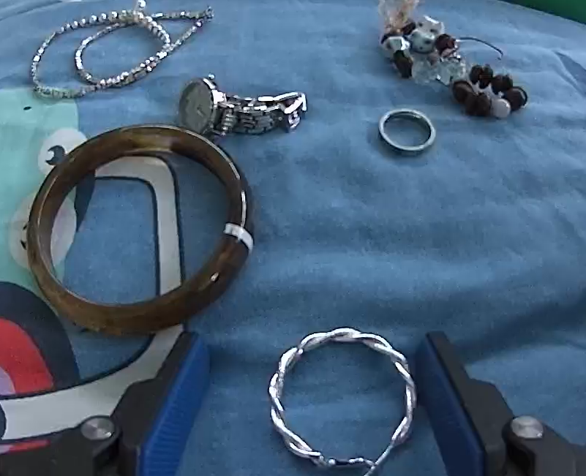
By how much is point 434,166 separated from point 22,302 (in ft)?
0.476

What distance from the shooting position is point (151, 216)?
0.463ft

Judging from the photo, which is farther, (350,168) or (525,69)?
(525,69)

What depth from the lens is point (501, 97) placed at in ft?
0.534

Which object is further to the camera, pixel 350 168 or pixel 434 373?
pixel 350 168

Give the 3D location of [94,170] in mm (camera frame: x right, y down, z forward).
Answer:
(-73, -24, 152)

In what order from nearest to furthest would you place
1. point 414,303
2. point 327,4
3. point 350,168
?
point 414,303 → point 350,168 → point 327,4

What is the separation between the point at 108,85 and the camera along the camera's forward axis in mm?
177

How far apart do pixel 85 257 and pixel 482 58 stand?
186 millimetres

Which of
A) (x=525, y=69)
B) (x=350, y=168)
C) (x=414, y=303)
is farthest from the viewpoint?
(x=525, y=69)

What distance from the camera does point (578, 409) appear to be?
10.1cm

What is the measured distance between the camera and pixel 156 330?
4.69 inches

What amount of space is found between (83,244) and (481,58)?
0.185 metres

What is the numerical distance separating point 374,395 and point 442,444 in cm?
2.5

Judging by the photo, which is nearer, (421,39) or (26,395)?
(26,395)

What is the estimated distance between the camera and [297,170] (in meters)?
0.150

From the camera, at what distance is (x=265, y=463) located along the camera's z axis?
100 millimetres

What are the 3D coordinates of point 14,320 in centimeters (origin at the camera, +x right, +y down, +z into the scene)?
(-8.7, 2.6, 12.0)

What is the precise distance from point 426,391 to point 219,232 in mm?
77

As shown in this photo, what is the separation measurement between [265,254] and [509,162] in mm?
94

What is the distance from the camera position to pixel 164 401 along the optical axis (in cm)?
8.7

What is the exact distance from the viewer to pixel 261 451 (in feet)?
0.332

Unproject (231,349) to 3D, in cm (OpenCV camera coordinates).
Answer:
(-1.7, 3.0, 11.7)
